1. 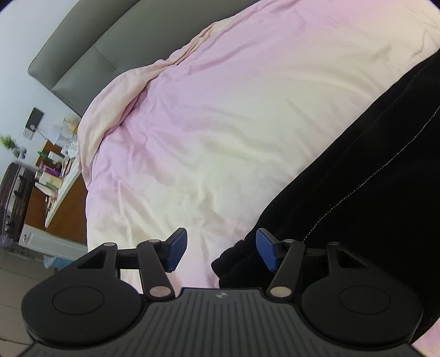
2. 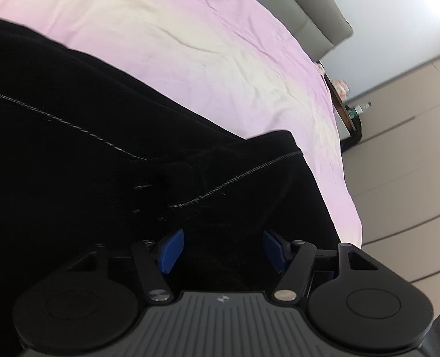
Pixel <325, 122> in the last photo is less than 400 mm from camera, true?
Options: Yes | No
No

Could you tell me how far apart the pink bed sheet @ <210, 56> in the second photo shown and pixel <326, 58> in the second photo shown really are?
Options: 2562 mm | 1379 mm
1379 mm

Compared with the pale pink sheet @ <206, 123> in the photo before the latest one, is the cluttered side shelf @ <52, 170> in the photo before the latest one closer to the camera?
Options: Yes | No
No

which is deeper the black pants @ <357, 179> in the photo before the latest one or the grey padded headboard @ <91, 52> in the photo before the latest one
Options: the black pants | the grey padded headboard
the grey padded headboard

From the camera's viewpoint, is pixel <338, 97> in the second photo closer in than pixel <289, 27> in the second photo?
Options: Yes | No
No

